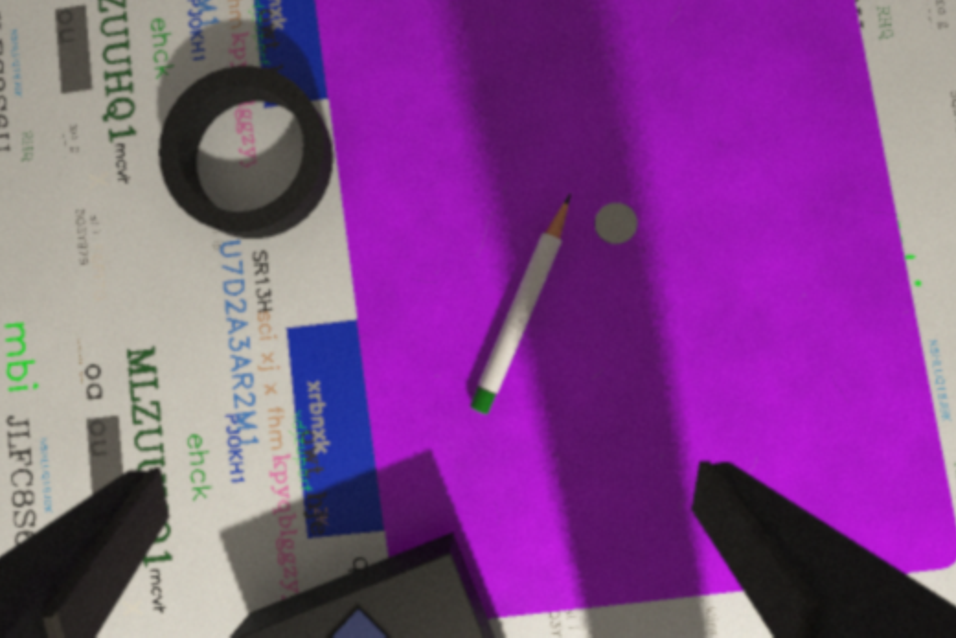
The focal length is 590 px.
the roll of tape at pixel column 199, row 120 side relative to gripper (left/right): Left.
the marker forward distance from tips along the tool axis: 23.2 cm.
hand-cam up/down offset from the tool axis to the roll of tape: 5.6 cm up.
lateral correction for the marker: 5.3 cm right.
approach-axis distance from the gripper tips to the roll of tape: 29.3 cm.
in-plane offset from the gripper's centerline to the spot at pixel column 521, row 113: 5.8 cm right; 6.0 cm up.
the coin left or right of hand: Right.
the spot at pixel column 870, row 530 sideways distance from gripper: 25.1 cm right.
